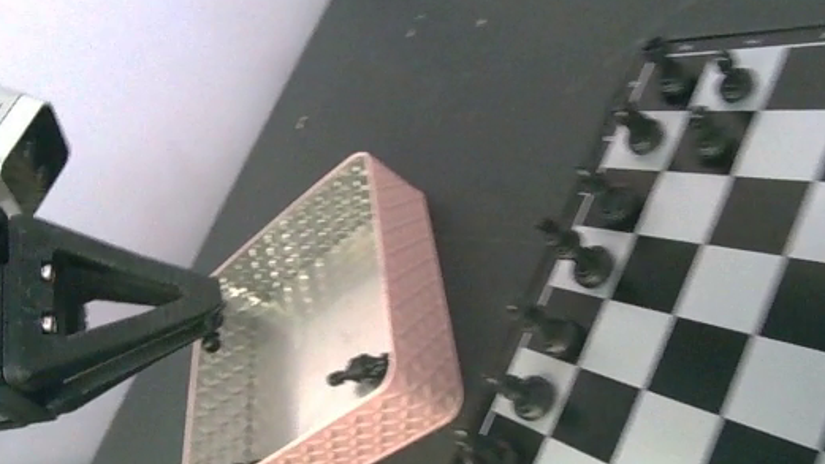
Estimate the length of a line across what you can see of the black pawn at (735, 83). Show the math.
Real span ≈ 1.8 cm
Edge pixels: (733, 58), (737, 100)
Apparent span = √((737 - 733)² + (100 - 58)²) = 42 px
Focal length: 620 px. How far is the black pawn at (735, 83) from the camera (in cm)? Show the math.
Depth = focal length × real span / apparent span = 620 × 1.8 / 42 = 26.6 cm
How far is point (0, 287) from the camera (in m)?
0.225
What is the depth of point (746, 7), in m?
0.300
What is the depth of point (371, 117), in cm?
49.4
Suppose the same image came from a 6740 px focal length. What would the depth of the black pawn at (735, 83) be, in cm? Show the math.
Depth = focal length × real span / apparent span = 6740 × 1.8 / 42 = 288.9 cm
